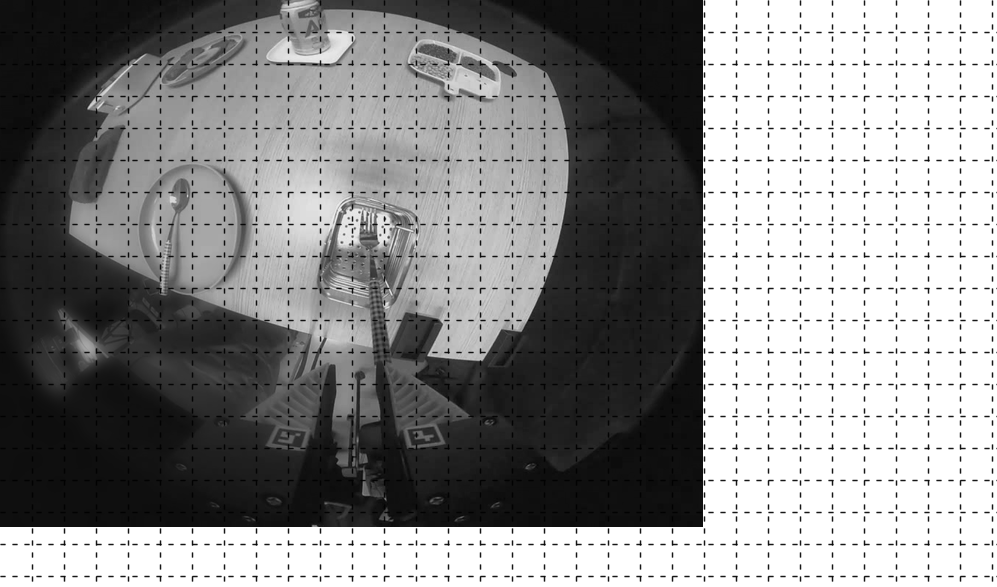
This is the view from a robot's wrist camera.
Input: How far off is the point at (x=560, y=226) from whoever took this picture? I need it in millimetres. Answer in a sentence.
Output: The camera is 282 mm from the point at (x=560, y=226).
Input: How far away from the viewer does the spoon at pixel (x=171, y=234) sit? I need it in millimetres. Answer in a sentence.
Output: It's roughly 289 mm from the lens.
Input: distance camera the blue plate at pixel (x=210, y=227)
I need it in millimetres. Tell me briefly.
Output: About 297 mm from the camera.
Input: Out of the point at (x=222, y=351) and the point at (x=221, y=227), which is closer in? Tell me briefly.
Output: Looks like the point at (x=221, y=227).
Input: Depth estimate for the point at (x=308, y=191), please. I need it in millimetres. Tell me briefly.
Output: Somewhere near 296 mm.
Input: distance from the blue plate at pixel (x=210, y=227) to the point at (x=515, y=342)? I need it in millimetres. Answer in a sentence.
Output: I'd say 520 mm.
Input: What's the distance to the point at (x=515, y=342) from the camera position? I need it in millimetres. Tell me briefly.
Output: 314 mm.
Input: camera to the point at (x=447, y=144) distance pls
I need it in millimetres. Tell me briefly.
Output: About 278 mm.
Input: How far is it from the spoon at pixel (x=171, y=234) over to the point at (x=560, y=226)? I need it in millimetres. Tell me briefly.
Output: Around 623 mm.
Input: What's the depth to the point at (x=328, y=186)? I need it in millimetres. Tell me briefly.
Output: 295 mm.
